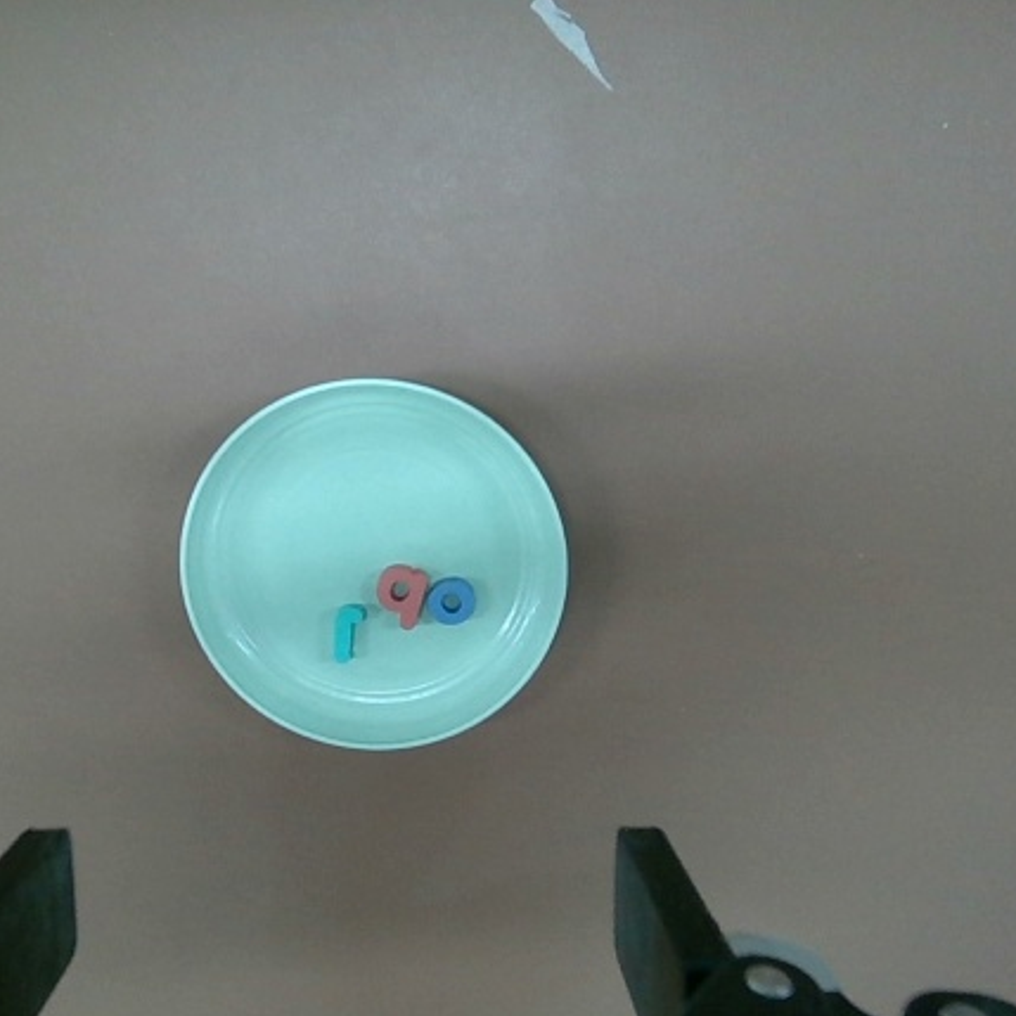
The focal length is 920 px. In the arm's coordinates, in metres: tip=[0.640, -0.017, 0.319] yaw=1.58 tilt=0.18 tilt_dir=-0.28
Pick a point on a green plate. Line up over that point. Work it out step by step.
Green plate: at (346, 479)
Spot straight below the gripper: (417, 459)
Error right in the image: about -0.037 m
Error up in the image: about -0.010 m
Image right, in the arm's axes = (cos(yaw), sin(yaw)) = (cos(1.58), sin(1.58)) = (-0.009, 1.000)
Image up, in the arm's axes = (-sin(yaw), cos(yaw)) = (-1.000, -0.009)
Move = error right * image right + error up * image up = -0.037 * (-0.009, 1.000) + (-0.010) * (-1.000, -0.009) = (0.010, -0.037) m
New position = tip + move = (0.640, -0.017) + (0.010, -0.037) = (0.650, -0.054) m
Distance to move = sqrt(0.010^2 + (-0.037)^2) = 0.038 m
Already lined up (within 0.02 m)? 0.038 >= 0.02, so no
